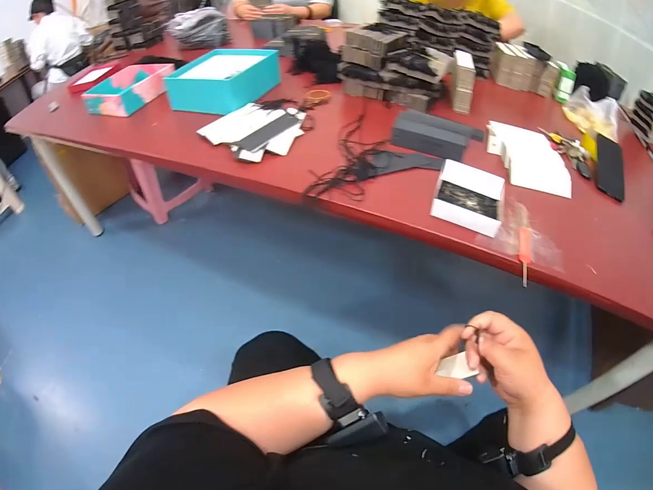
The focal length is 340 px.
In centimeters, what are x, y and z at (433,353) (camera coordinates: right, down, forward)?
(12.4, 12.1, 35.7)

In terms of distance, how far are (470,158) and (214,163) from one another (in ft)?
1.43

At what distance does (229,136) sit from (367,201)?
0.872ft

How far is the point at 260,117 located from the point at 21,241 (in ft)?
5.44

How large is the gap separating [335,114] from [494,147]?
311 millimetres

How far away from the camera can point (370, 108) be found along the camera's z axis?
0.65m

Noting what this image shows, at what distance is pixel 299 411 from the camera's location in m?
0.34

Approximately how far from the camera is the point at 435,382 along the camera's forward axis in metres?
0.35

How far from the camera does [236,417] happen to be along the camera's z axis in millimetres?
331

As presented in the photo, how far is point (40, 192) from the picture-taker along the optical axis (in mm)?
1526

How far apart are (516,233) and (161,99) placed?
806 millimetres

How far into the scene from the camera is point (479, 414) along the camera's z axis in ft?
3.12

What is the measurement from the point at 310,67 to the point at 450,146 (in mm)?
459

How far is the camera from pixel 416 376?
343 millimetres

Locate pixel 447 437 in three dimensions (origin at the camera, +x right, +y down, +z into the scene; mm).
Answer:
(380, 568, 853)

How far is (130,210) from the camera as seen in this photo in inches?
60.11

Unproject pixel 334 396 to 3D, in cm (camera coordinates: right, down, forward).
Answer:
(1.2, 16.1, 33.6)

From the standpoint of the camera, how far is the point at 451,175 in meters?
0.49
